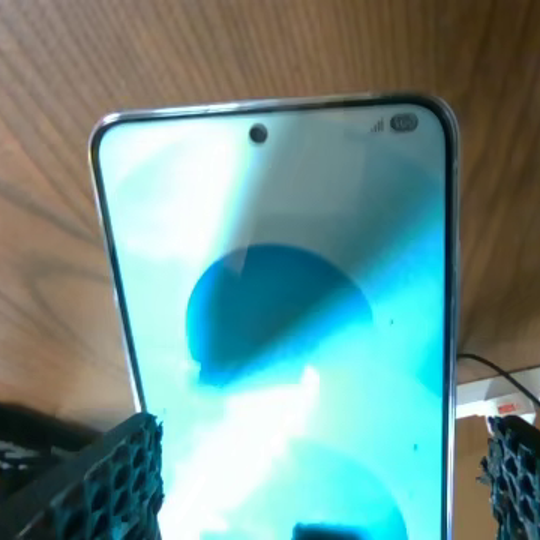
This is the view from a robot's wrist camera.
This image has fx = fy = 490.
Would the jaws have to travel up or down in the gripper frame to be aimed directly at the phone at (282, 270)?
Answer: up
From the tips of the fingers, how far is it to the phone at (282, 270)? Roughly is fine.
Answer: around 3 cm
